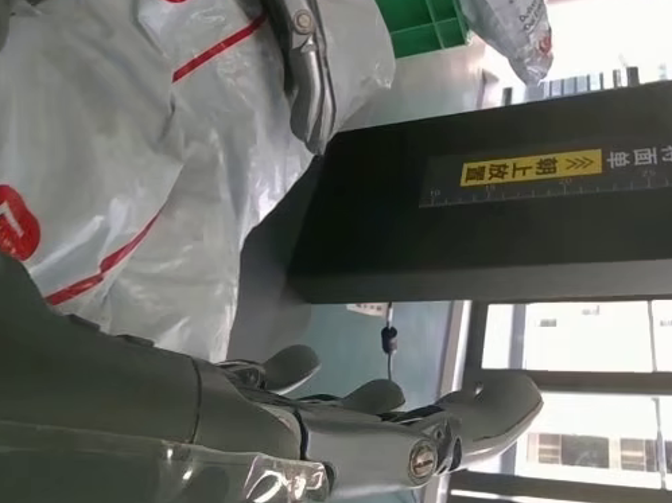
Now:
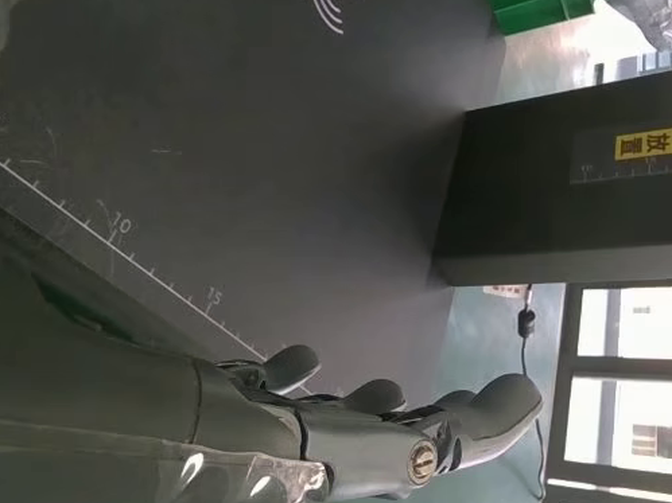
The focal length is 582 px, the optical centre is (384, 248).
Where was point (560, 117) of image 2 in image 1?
[418, 143]
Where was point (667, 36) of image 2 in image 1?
[530, 71]
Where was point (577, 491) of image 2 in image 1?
[480, 501]
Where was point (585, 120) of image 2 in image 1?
[438, 147]
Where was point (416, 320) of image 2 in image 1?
[268, 338]
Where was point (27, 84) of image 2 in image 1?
out of view
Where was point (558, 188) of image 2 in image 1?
[408, 211]
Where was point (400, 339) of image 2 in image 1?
hidden
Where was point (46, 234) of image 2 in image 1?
out of view
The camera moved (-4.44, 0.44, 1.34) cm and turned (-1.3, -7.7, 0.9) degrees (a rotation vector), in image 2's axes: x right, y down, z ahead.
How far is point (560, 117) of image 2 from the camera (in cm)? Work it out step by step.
In image 1: (418, 143)
Lens distortion: small
Without the rotation = (418, 143) rotated by (1.3, 7.7, -0.9) degrees = (496, 126)
Disparity in x = 496 - 560 = -64 px
Pixels from centre = 496 - 384 = 112 px
Depth = (focal length · move right - pixels from centre · move ahead) / disparity = (582 · (-4.44) - 112 · 1.34) / (-64) = (-2584.08 - 150.08) / (-64) = -2734.16 / (-64) = 42.7 cm
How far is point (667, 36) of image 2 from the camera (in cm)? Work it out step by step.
In image 1: (530, 71)
Lens distortion: small
Without the rotation = (530, 71) rotated by (1.3, 7.7, -0.9) degrees = (615, 45)
Disparity in x = 615 - 667 = -52 px
Pixels from centre = 615 - 384 = 231 px
Depth = (focal length · move right - pixels from centre · move ahead) / disparity = (582 · (-4.44) - 231 · 1.34) / (-52) = (-2584.08 - 309.54) / (-52) = -2893.62 / (-52) = 55.6 cm
